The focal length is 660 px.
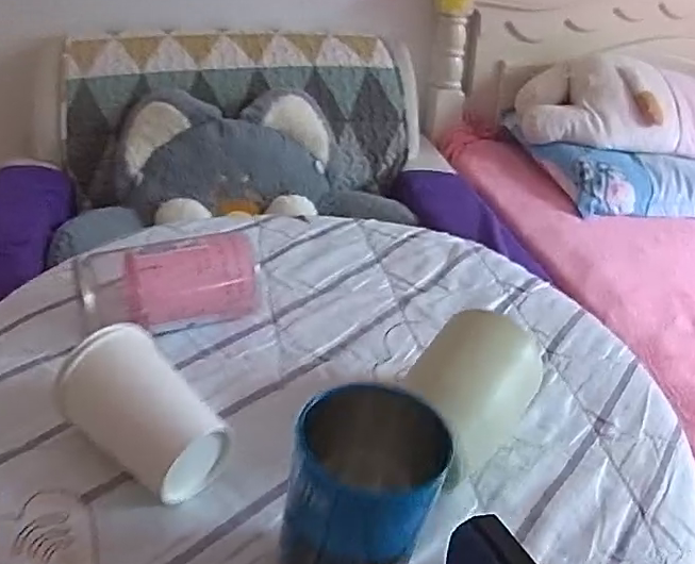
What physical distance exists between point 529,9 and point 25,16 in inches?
44.43

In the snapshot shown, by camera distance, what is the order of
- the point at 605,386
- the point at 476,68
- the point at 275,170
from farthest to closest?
the point at 476,68, the point at 275,170, the point at 605,386

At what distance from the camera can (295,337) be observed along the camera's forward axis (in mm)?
506

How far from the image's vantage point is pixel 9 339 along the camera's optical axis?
454 mm

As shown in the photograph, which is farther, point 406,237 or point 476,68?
point 476,68

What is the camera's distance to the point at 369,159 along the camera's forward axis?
50.22 inches

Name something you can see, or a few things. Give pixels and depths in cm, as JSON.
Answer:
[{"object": "blue metal cup", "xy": [360, 507], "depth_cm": 24.4}, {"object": "white cup", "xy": [139, 413], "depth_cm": 33.8}, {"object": "grey plush", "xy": [219, 155], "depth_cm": 110.2}, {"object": "pink label", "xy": [174, 280], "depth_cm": 46.3}, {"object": "pale green cup", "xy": [477, 381], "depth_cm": 38.2}]

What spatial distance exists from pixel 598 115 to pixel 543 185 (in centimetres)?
21.2

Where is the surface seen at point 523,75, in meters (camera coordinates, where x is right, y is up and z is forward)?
(0.434, 0.482, 1.467)

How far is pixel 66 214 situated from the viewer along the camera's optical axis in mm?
1078

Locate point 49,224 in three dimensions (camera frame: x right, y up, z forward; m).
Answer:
(-0.489, 0.103, 1.006)

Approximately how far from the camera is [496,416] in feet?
1.244

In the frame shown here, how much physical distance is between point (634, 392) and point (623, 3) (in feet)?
4.230

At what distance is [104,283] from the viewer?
1.452 ft

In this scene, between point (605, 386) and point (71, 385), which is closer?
point (71, 385)

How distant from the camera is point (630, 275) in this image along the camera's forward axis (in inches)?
39.92

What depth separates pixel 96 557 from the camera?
0.999 feet

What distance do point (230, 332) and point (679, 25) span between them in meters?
1.554
